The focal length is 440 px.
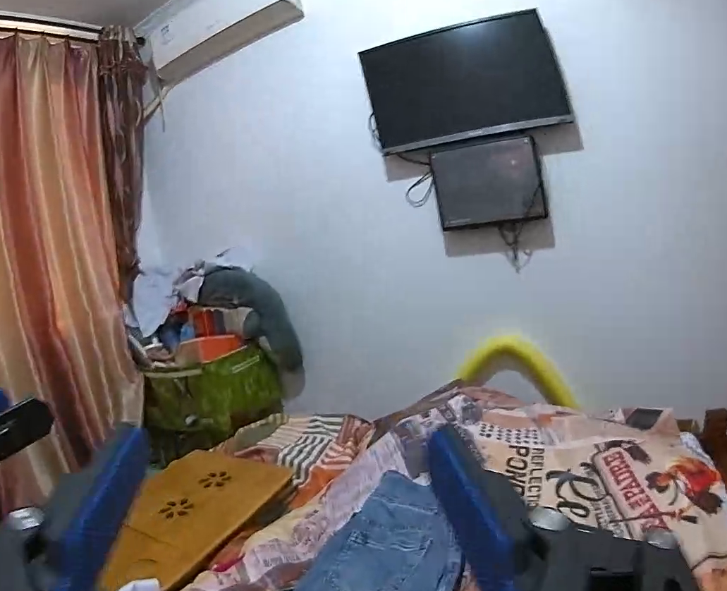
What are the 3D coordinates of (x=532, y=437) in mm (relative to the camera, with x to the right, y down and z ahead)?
(332, 260, 757)

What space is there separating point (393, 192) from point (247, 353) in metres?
0.893

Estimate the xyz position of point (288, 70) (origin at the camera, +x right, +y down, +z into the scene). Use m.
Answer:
(-0.286, -0.987, 1.704)

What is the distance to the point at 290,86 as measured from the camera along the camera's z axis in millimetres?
1719

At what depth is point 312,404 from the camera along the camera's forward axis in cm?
196.7

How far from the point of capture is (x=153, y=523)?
2.418 feet

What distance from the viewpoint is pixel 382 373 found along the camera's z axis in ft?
5.924

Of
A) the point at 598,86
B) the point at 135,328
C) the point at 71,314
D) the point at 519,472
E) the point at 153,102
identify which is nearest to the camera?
the point at 519,472

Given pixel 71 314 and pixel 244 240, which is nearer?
pixel 71 314

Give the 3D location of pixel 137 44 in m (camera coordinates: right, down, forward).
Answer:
(-1.203, -1.476, 1.949)

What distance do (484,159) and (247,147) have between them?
105.9 centimetres

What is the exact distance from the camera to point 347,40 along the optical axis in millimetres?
1577

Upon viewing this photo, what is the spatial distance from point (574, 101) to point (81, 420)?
2240 millimetres

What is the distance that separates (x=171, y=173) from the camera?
2.058 metres

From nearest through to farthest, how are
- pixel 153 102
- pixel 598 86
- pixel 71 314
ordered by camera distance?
pixel 598 86
pixel 71 314
pixel 153 102

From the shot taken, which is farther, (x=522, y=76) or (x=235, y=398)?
(x=235, y=398)

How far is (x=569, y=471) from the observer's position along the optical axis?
653 millimetres

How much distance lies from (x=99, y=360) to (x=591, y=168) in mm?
2070

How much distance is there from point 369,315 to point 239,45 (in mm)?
1398

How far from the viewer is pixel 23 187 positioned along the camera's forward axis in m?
1.399

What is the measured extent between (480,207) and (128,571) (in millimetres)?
1440

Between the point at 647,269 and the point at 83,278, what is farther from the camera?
the point at 83,278

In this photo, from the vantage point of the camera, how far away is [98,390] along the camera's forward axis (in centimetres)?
155.2
